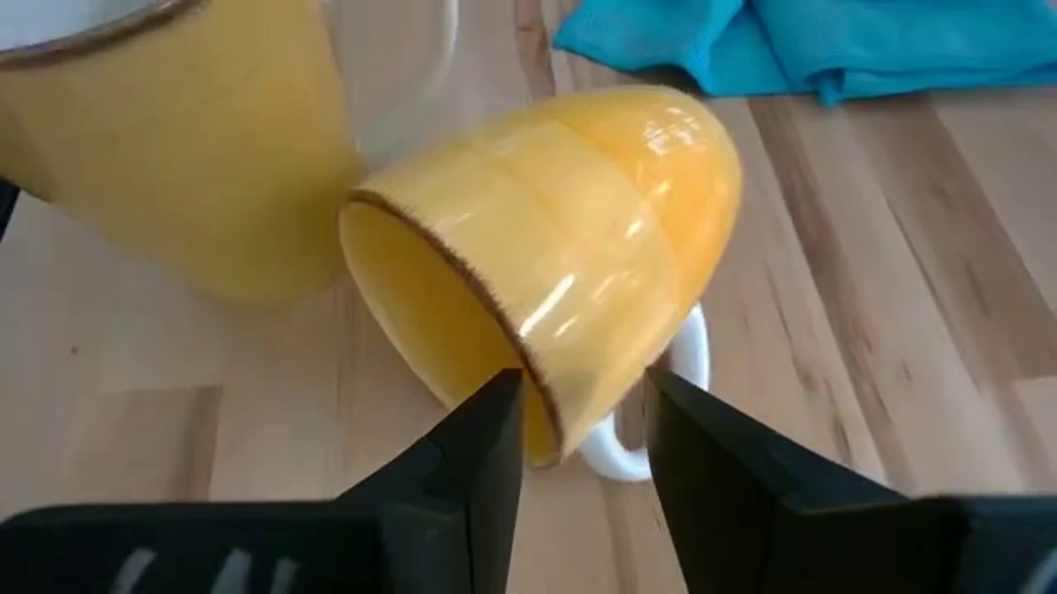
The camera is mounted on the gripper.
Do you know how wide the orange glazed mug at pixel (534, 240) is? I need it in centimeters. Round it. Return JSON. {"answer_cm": 7}
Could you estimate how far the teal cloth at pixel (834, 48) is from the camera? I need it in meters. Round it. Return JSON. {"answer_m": 0.24}
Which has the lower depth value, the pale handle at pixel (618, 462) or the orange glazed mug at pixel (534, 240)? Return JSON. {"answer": "orange glazed mug"}
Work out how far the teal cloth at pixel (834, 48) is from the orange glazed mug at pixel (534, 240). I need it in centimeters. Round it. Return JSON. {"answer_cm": 22}
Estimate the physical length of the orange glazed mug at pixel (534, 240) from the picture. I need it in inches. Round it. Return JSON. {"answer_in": 4}
